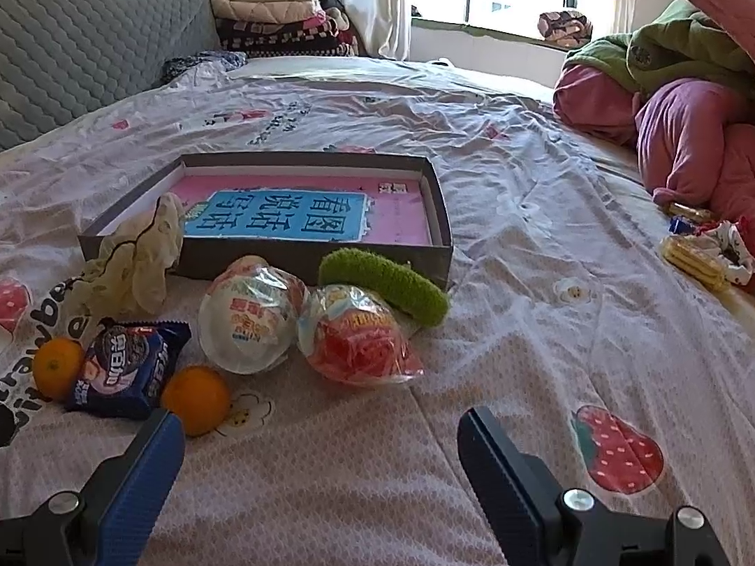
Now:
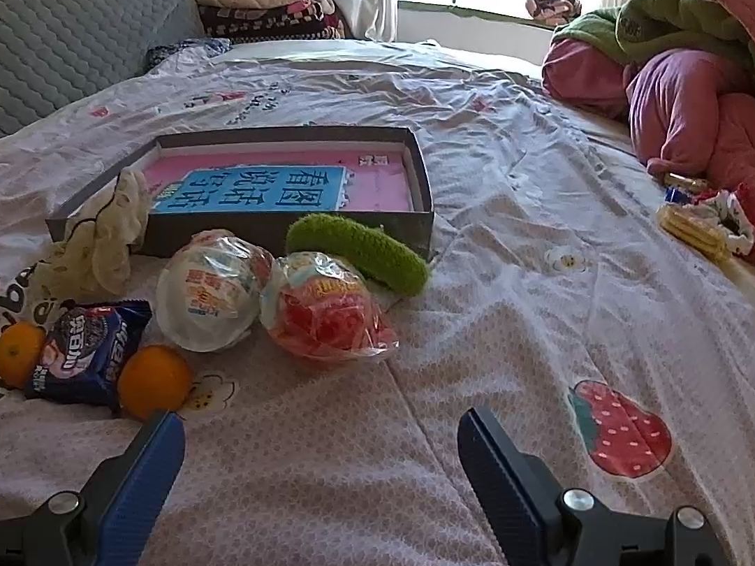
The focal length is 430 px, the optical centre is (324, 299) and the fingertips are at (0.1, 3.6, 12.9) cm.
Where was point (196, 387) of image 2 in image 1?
[233, 405]
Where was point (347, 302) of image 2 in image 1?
[380, 334]
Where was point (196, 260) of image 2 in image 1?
[239, 290]
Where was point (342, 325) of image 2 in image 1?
[375, 355]
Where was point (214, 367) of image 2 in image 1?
[250, 387]
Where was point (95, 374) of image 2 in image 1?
[138, 391]
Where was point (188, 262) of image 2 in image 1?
[230, 290]
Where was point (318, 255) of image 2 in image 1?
[352, 289]
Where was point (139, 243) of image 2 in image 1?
[174, 266]
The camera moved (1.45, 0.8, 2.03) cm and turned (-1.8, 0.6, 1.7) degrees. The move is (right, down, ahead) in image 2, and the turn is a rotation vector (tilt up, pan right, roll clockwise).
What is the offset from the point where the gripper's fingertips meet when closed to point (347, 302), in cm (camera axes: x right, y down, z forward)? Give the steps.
In image 1: (380, 334)
Lens distortion: small
With the camera's turn undone = (380, 334) rotated by (1.8, -0.6, -1.7) degrees = (376, 319)
Disparity in x = 376 - 347 = 29 px
Pixels from centre = 376 - 324 = 52 px
Depth = (focal length * move right - pixels from centre * move ahead) / disparity = (430 * 1.45 - 52 * 2.03) / 29 = (623.5 - 105.56) / 29 = 517.94 / 29 = 17.9 cm
Right of the camera = (x - centre x) * depth / focal length = (347 - 324) * 17.9 / 430 = 1.0 cm
Down from the camera = (y - centre y) * depth / focal length = (302 - 299) * 17.9 / 430 = 0.1 cm
From the fingertips = (right, down, depth) - fingertips = (1.0, 0.1, 17.9) - (0.1, 3.6, 12.9) = (0.9, -3.5, 5.0) cm
Between the fingers? no
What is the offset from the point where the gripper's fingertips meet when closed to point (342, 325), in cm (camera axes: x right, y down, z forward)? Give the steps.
In image 1: (375, 355)
Lens distortion: small
With the camera's turn undone = (375, 355) rotated by (1.8, -0.6, -1.7) degrees = (372, 340)
Disparity in x = 372 - 342 = 30 px
Pixels from centre = 372 - 324 = 48 px
Depth = (focal length * move right - pixels from centre * move ahead) / disparity = (430 * 1.45 - 48 * 2.03) / 30 = (623.5 - 97.44) / 30 = 526.06 / 30 = 17.5 cm
Right of the camera = (x - centre x) * depth / focal length = (342 - 324) * 17.5 / 430 = 0.7 cm
Down from the camera = (y - centre y) * depth / focal length = (325 - 299) * 17.5 / 430 = 1.1 cm
From the fingertips = (right, down, depth) - fingertips = (0.7, 1.1, 17.5) - (0.1, 3.6, 12.9) = (0.6, -2.5, 4.6) cm
Between the fingers? no
